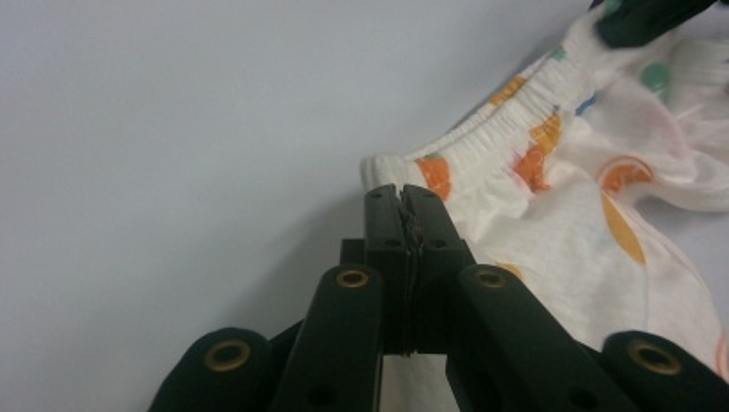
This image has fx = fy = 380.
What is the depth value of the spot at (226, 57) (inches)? 7 in
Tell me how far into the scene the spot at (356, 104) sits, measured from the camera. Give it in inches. 7 in
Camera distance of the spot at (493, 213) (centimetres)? 15 cm
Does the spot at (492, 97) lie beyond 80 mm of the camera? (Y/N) Y
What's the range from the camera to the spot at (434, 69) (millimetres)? 203 mm
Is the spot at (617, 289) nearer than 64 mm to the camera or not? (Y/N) N
